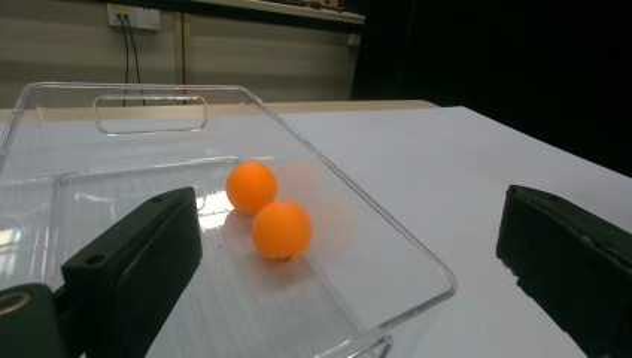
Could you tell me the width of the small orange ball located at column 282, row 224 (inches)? Maybe 1.5 in.
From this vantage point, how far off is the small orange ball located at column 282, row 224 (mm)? Depth: 207 mm.
